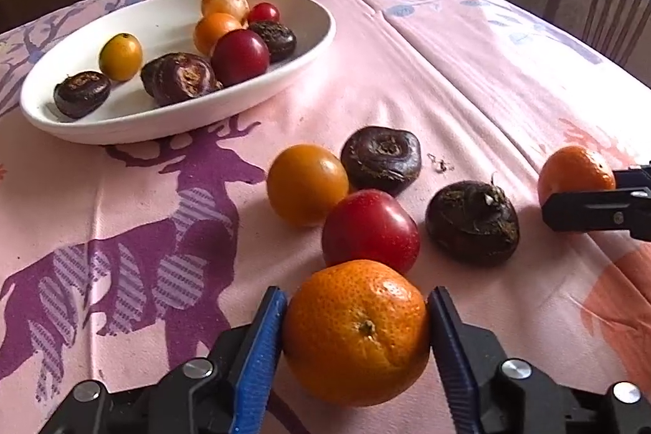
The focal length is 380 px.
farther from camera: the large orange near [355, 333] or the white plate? the white plate
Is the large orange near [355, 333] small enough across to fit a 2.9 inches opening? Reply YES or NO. YES
